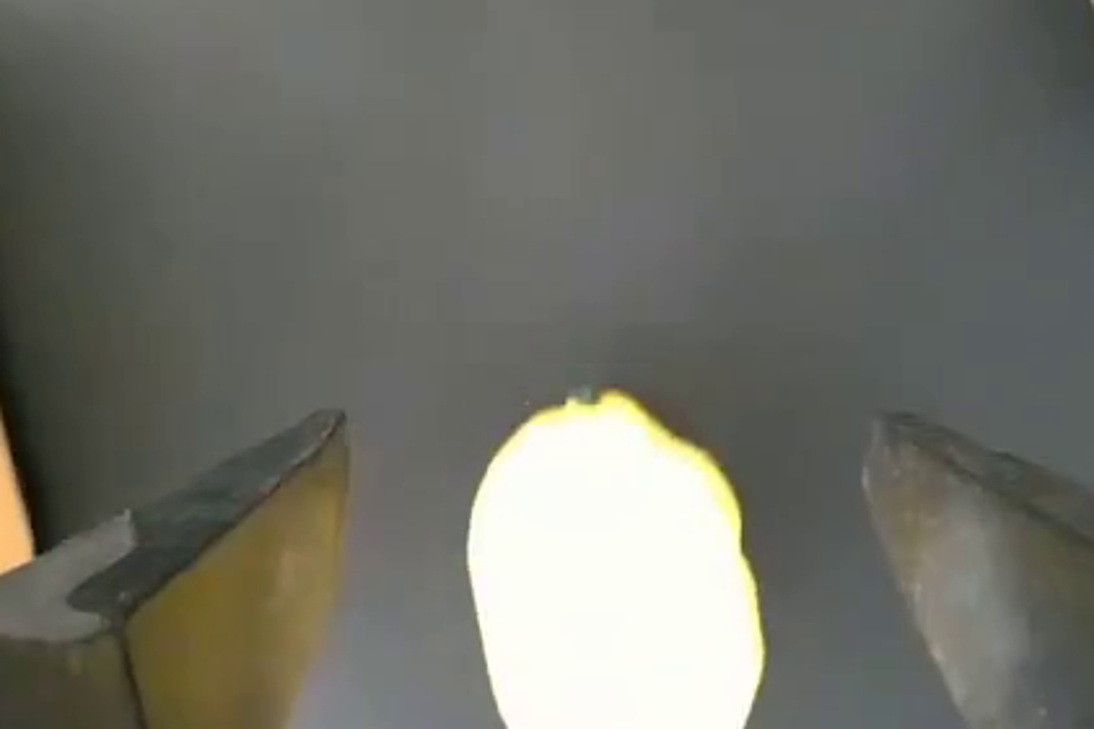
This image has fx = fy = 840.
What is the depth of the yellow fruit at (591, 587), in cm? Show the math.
True size ≈ 4.0 cm
Endpoints: (479, 608), (744, 560)
Size in the image = sqrt((744 - 479)^2 + (608 - 560)^2) = 269 px
Depth = focal length * true size / size in the image = 840 * 4.0 / 269 = 12.5 cm
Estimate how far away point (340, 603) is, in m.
0.176
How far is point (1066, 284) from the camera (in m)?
0.172
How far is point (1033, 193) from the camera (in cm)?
17.3
